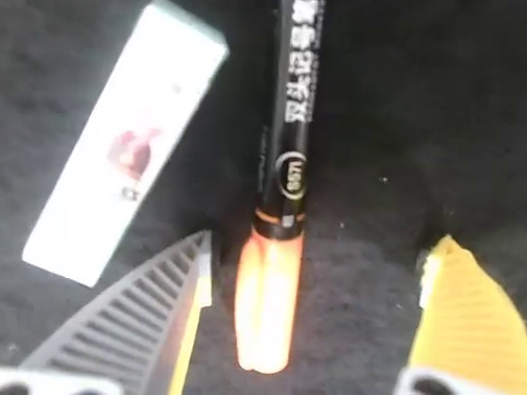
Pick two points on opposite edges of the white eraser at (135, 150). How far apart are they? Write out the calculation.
Actual span ≈ 2.1 cm
Edge pixels: (85, 125), (163, 165)
Apparent span = √((163 - 85)² + (165 - 125)²) = 88 px
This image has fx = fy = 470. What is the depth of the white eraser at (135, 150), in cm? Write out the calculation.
Distance from the camera = focal length · actual span / apparent span = 470 · 2.1 / 88 = 11.2 cm
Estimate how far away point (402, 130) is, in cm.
12.6
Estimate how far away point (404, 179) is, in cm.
13.1
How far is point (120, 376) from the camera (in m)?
0.082
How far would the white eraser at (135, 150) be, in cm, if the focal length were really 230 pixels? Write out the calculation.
Distance from the camera = focal length · actual span / apparent span = 230 · 2.1 / 88 = 5.5 cm
